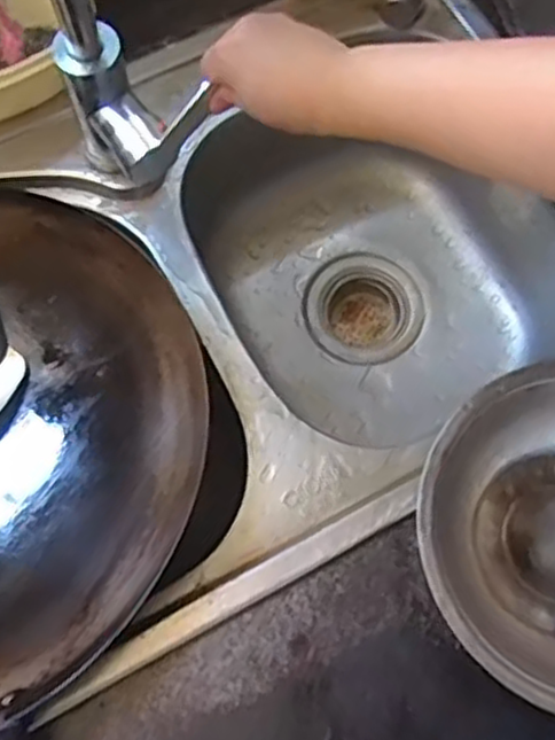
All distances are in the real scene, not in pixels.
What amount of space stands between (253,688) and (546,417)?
0.25m

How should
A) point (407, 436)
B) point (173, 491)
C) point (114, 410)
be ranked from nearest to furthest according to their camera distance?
point (173, 491) → point (114, 410) → point (407, 436)

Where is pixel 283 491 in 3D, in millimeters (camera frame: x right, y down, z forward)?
(5, 83, 575)

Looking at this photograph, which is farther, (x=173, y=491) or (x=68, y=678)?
(x=173, y=491)

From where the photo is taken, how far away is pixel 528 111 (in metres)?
0.38

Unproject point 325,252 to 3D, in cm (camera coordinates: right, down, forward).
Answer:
(4.6, -11.4, 79.9)

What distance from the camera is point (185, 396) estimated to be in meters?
0.58

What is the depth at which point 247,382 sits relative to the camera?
603 millimetres

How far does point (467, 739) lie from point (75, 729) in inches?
9.37

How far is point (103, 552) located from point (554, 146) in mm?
392

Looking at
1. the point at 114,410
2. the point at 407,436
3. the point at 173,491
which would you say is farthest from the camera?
the point at 407,436

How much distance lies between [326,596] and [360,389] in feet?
0.84

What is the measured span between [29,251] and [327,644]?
36.7 cm

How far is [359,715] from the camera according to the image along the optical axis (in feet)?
1.70

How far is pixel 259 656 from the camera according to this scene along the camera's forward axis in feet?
1.73

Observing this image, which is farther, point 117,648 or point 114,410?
point 114,410

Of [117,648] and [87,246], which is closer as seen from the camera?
[117,648]

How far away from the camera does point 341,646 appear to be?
0.53 meters

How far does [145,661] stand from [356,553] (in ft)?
0.49

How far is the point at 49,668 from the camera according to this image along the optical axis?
1.701 feet

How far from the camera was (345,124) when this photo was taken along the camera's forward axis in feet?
1.53

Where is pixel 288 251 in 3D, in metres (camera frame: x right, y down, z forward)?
(0.011, -0.115, 0.799)

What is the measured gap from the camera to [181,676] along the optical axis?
1.720ft
